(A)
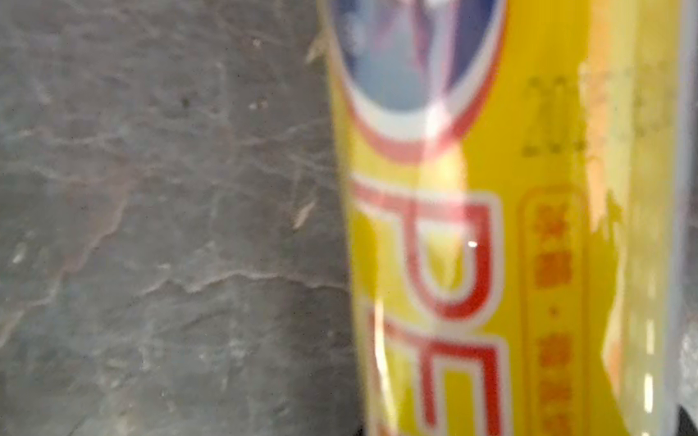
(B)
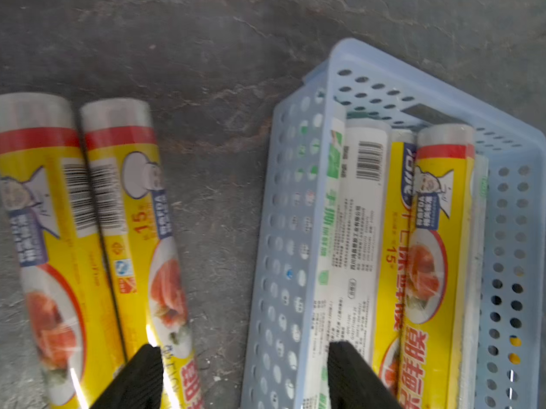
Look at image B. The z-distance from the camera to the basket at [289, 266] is 19 centimeters.
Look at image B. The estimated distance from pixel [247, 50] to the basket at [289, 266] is 16 centimeters.
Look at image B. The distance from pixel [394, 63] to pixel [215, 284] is 19 centimeters.
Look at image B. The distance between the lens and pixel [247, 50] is 23 centimeters.
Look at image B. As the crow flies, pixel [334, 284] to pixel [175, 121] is 17 centimeters.
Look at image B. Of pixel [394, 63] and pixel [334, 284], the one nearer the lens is pixel [394, 63].
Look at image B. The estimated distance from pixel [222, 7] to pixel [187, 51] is 5 centimeters.
